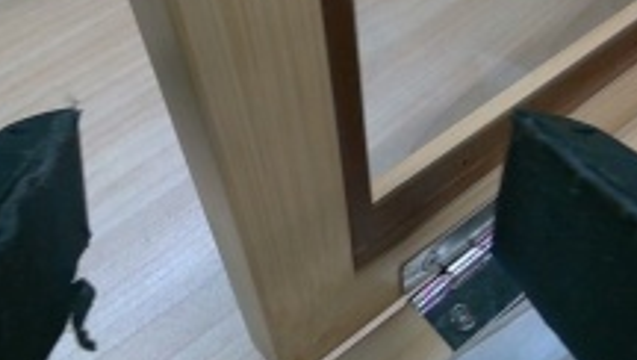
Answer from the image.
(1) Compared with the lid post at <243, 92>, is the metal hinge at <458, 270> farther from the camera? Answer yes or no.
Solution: yes
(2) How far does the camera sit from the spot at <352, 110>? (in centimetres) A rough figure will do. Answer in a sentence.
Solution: I'd estimate 9 centimeters.
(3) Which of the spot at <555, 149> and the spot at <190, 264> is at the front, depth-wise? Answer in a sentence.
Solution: The spot at <555, 149> is closer to the camera.
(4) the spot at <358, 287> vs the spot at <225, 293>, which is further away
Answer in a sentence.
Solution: My answer is the spot at <225, 293>.
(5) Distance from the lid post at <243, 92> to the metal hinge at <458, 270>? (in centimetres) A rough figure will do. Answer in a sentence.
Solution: They're about 7 centimeters apart.
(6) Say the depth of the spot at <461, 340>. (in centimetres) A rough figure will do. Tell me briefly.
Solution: 12 centimeters or so.
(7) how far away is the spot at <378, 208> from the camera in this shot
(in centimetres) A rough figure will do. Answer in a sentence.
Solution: I'd say 11 centimeters.
